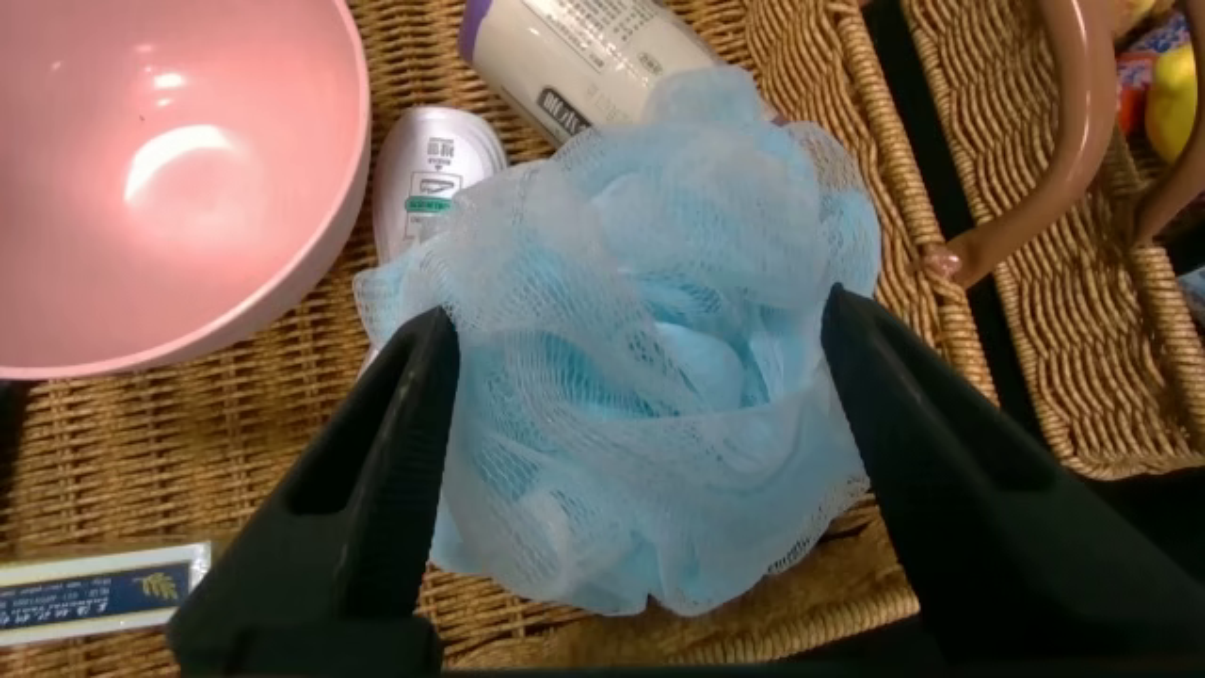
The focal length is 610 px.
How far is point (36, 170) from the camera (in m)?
0.192
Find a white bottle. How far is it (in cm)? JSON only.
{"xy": [428, 170], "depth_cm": 20.9}
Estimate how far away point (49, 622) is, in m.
0.145
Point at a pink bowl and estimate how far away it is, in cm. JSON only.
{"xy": [170, 170], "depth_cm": 22.0}
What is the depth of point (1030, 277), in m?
0.252
